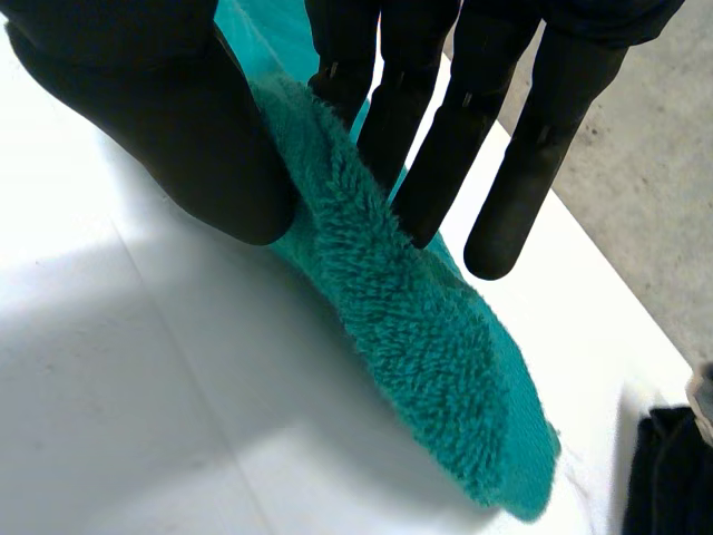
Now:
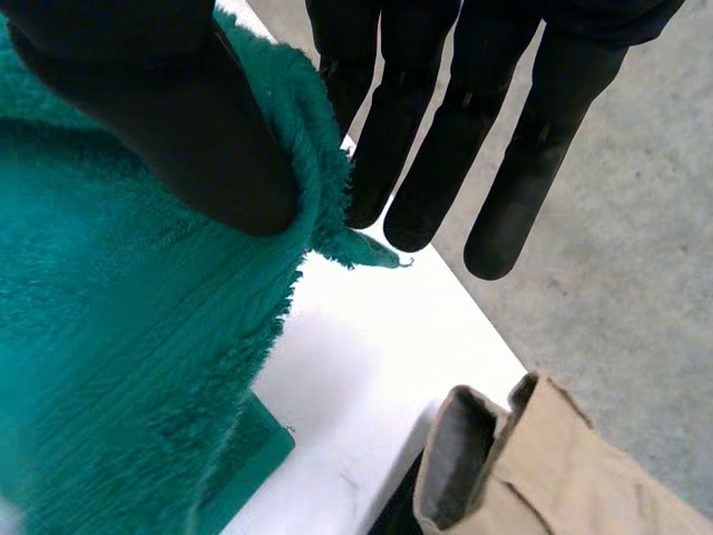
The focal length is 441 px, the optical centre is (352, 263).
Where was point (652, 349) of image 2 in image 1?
out of view
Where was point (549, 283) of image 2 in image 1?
out of view
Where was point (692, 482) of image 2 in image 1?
out of view
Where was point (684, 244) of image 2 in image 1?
out of view
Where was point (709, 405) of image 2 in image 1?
out of view
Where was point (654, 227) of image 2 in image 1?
out of view
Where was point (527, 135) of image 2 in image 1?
on the gripper
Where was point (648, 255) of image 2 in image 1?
out of view
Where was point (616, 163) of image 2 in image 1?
out of view
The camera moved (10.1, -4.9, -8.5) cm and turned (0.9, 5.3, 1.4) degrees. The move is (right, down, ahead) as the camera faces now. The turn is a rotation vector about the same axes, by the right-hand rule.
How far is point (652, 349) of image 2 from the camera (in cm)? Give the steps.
In image 1: out of view, so can't triangulate
Depth ≈ 55.2 cm
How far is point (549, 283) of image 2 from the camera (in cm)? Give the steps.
In image 1: out of view, so can't triangulate
Depth ≈ 60.9 cm
